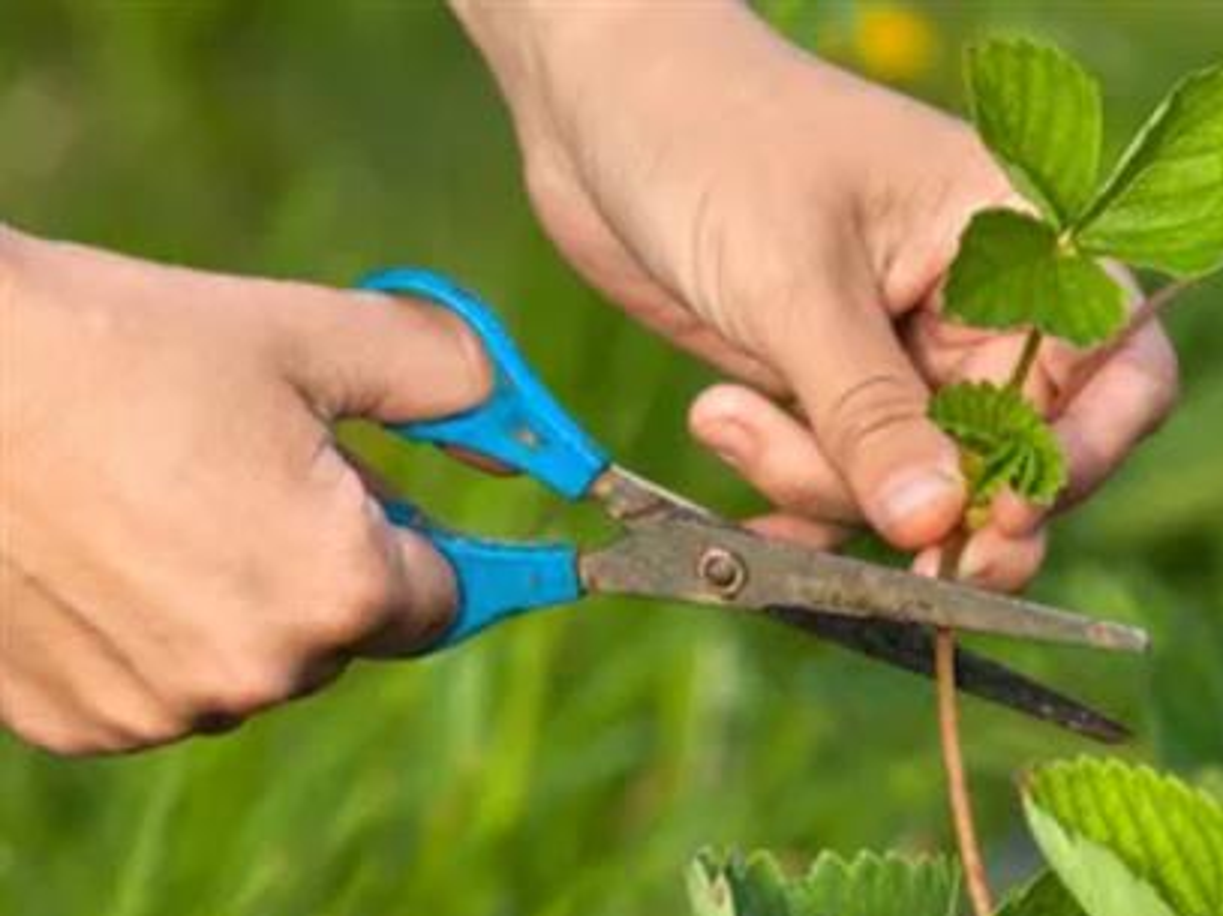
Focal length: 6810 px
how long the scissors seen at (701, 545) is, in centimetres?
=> 17.3 centimetres
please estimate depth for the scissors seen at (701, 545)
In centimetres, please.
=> 149.4 centimetres
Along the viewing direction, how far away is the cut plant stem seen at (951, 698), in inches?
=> 53.9 inches
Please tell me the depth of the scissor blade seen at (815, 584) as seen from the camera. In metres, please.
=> 1.473 metres
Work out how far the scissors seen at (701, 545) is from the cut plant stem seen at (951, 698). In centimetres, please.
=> 14.1 centimetres
